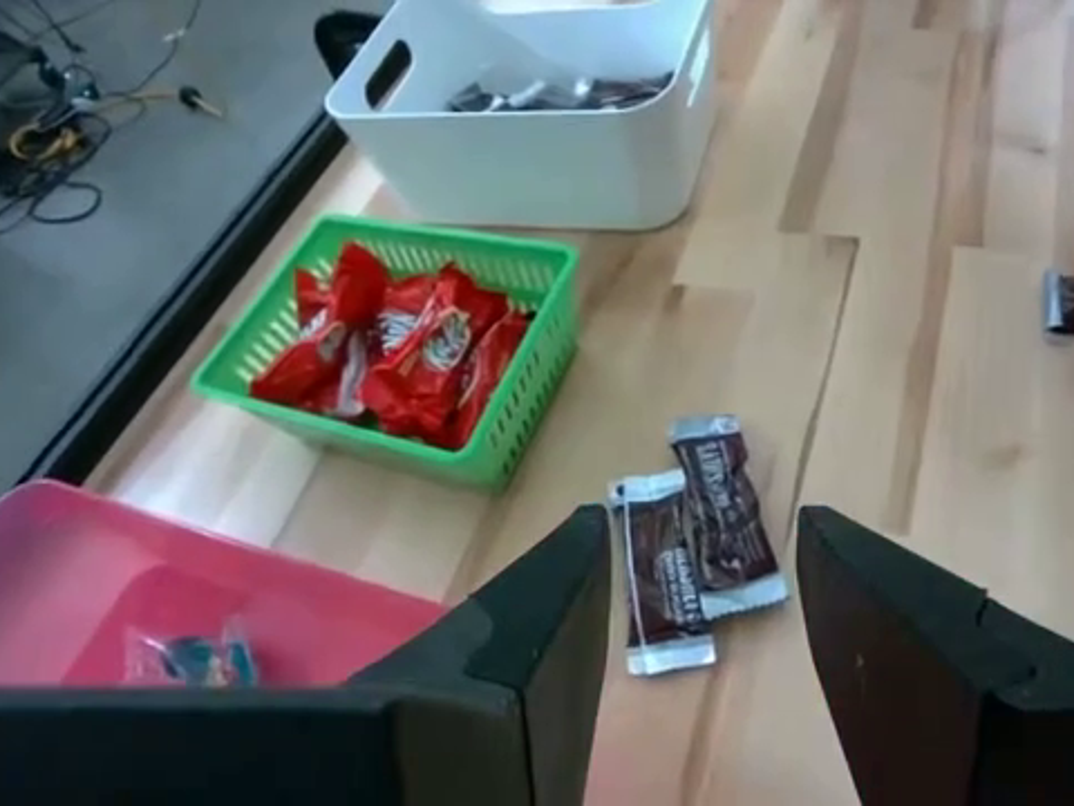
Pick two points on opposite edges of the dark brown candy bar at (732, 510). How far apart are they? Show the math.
Physical size ≈ 2.8 cm
Endpoints: (690, 521), (760, 503)
Apparent size = √((760 - 690)² + (521 - 503)²) = 72 px
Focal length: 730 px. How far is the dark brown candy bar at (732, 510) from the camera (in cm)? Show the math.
Depth = focal length · physical size / apparent size = 730 · 2.8 / 72 = 28.4 cm
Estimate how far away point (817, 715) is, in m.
0.248
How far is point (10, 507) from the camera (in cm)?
28.6
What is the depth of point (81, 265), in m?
2.033
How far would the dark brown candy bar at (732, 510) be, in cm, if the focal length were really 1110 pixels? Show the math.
Depth = focal length · physical size / apparent size = 1110 · 2.8 / 72 = 43.2 cm
